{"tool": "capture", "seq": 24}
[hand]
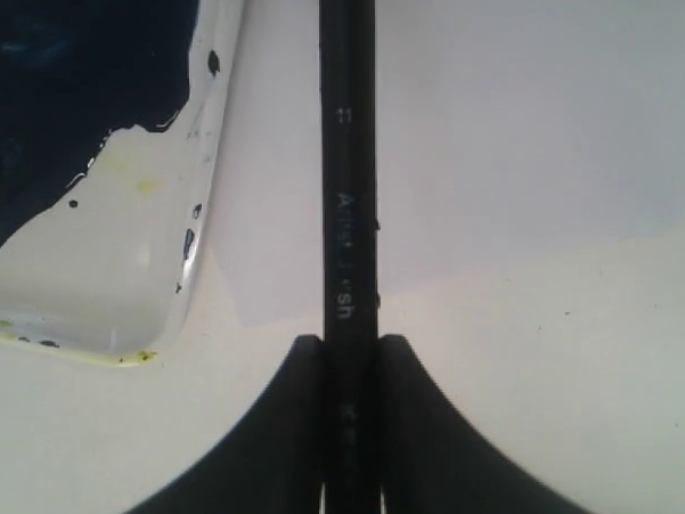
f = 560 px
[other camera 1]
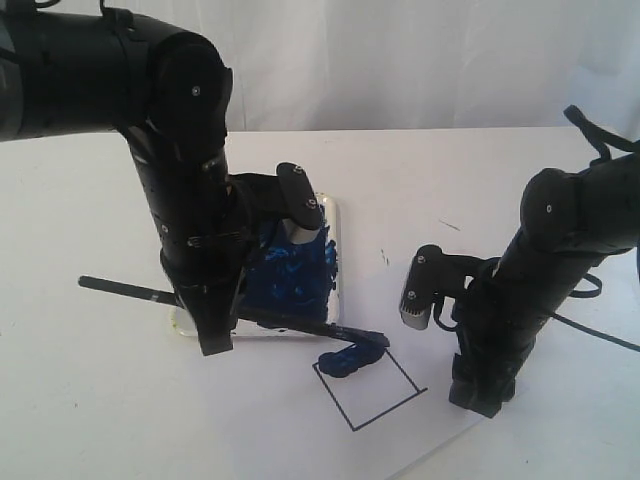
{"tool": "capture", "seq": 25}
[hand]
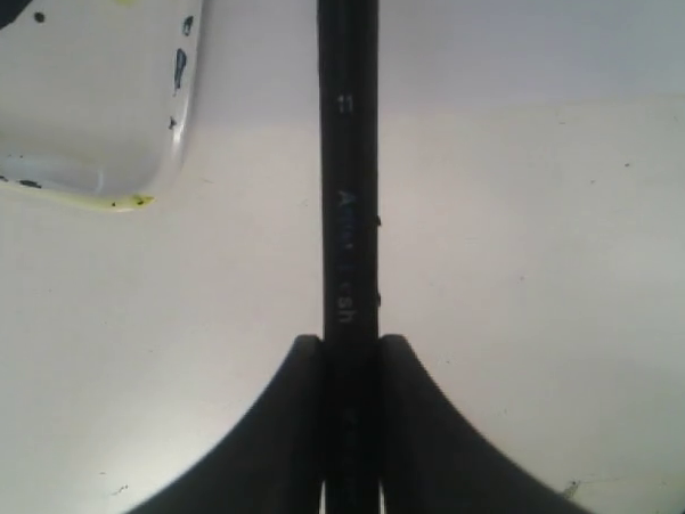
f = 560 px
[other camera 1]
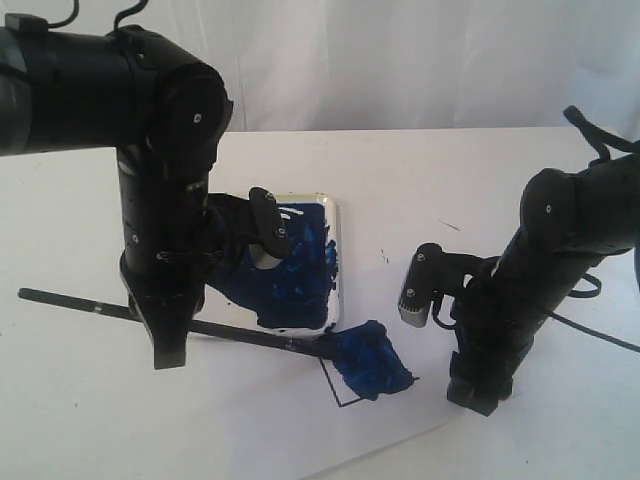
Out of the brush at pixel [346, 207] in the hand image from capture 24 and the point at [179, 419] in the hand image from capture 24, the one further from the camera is the point at [179, 419] in the hand image from capture 24.
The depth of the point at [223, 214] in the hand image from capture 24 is 227 millimetres.
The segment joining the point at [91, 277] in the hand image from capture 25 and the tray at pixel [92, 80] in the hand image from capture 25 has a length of 90 millimetres.
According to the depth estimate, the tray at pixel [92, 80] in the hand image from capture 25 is 193 millimetres from the camera.
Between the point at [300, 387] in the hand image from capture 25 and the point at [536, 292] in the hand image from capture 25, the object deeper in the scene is the point at [536, 292] in the hand image from capture 25.
